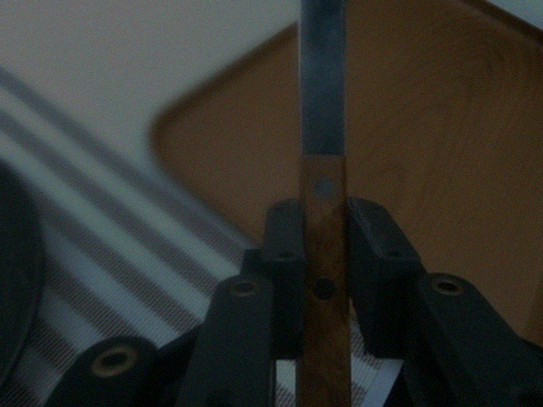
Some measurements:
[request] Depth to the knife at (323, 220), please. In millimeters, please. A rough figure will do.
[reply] 93mm, roughly.
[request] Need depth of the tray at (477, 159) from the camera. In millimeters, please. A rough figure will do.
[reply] 274mm or so.
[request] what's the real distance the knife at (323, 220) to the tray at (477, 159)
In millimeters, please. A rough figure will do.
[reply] Straight line: 236mm.
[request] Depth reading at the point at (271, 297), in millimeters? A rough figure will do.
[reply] Around 66mm.
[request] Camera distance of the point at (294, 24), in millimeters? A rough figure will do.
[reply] That's 323mm.
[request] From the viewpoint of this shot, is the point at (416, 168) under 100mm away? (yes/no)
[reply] no
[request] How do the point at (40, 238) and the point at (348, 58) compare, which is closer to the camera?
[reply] The closer one is the point at (40, 238).
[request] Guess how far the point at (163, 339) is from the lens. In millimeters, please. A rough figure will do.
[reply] Its depth is about 190mm.
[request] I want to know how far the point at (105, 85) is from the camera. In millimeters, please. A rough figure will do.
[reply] The point at (105, 85) sits about 276mm away.
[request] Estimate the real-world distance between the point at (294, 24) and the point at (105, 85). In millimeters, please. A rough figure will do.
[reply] Estimated: 165mm.
